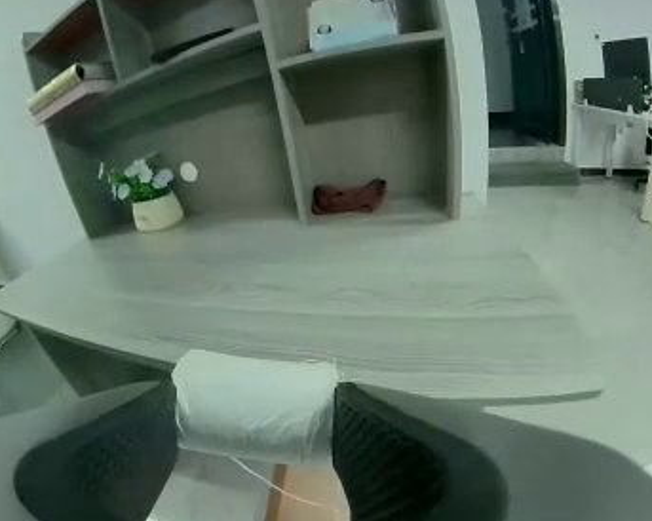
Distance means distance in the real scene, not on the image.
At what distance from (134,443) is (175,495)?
942mm

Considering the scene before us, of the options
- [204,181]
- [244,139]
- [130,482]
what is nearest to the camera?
[130,482]

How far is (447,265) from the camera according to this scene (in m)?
0.32

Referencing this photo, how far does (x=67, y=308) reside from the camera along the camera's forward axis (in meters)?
0.32

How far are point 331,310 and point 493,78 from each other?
348.4cm

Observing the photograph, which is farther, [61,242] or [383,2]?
[61,242]

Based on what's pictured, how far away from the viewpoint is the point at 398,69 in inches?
16.88

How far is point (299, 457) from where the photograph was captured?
95 millimetres

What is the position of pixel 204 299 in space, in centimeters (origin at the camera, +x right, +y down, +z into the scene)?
(-14.2, 4.8, 31.5)

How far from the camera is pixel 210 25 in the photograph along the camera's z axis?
0.41 metres

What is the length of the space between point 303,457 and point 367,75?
0.53 meters

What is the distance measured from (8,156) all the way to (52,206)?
0.30m

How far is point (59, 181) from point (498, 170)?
10.082 feet

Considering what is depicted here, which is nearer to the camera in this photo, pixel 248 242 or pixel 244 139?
pixel 248 242

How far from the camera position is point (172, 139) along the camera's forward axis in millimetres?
543

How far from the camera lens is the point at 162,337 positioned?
258 millimetres

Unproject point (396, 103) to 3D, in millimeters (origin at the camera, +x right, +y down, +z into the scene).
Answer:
(130, -267, 458)

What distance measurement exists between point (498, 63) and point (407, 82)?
3.13m

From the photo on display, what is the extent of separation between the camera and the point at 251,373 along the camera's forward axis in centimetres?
10.0

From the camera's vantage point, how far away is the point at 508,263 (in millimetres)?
307

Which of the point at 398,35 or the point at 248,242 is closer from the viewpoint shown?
the point at 398,35

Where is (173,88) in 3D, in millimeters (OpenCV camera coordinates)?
(-305, -362, 477)

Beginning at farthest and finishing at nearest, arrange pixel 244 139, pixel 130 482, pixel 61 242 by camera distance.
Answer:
1. pixel 61 242
2. pixel 244 139
3. pixel 130 482
